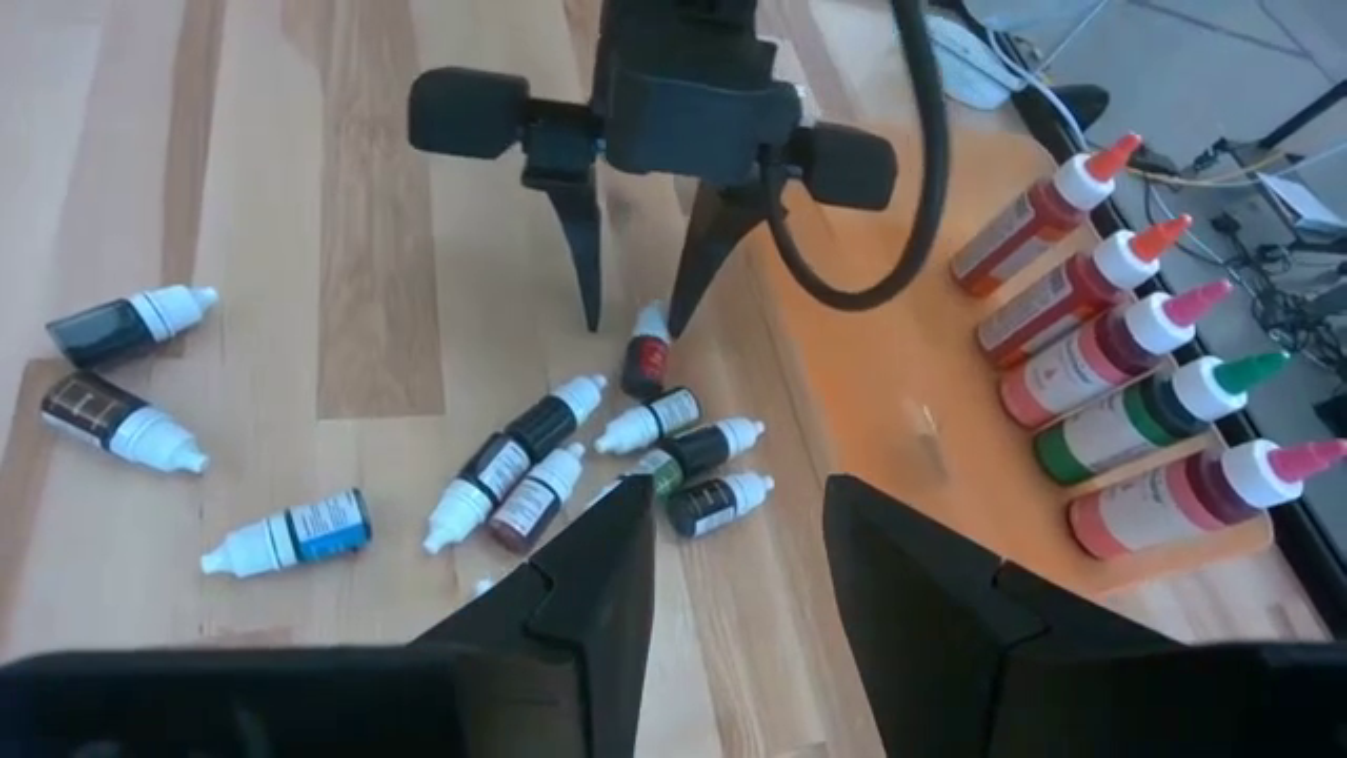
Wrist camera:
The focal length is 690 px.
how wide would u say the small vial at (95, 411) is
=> 0.018 m
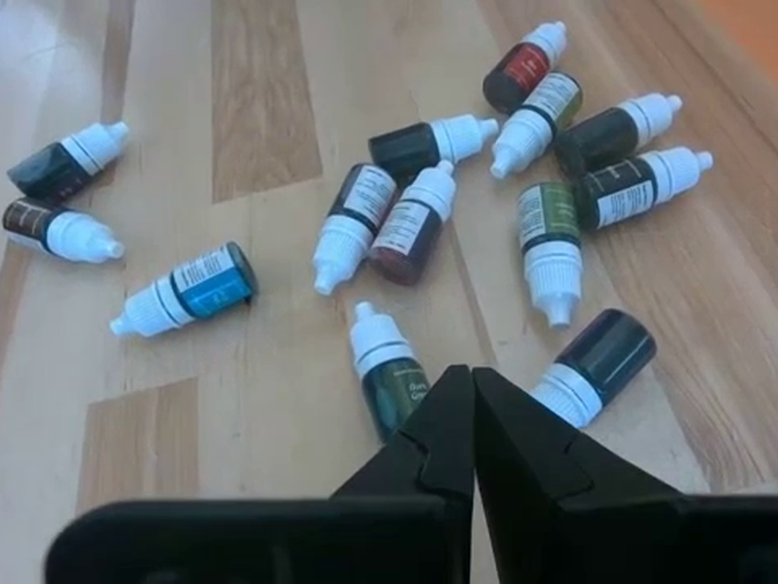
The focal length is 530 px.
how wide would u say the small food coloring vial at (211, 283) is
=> 0.016 m
